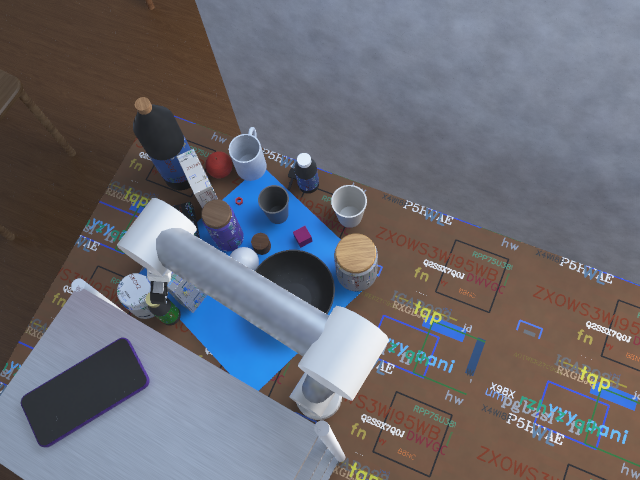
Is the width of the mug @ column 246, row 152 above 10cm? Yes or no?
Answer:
no
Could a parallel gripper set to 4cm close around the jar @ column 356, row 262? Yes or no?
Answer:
no
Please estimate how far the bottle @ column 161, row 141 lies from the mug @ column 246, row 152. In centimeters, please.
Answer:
approximately 27cm
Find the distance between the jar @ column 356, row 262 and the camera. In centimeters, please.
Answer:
approximately 140cm
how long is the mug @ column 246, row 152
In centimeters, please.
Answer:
approximately 11cm
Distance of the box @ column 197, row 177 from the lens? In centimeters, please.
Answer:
approximately 145cm
